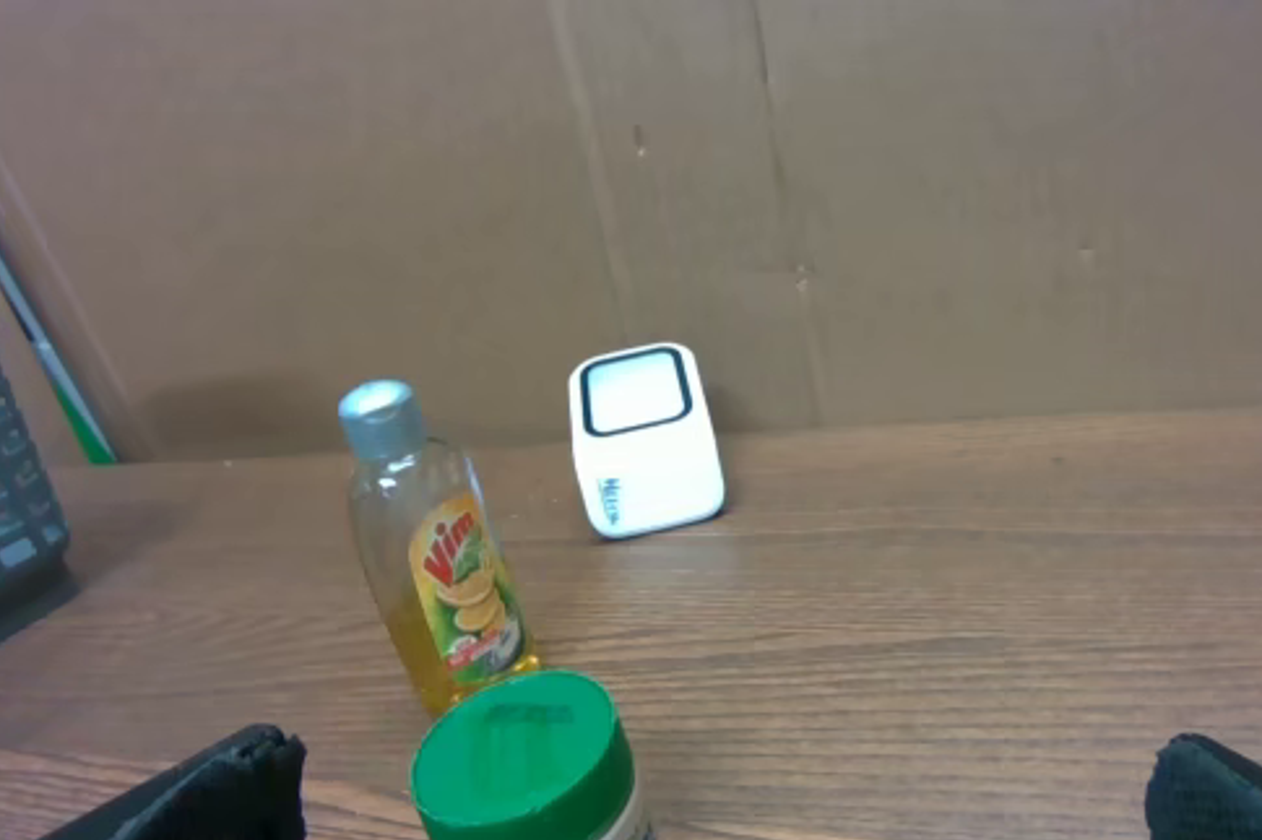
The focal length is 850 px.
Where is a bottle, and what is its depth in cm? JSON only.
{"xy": [428, 547], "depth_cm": 36.8}
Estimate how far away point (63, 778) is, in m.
0.423
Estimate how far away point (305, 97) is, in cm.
66.2
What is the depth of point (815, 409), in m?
0.652
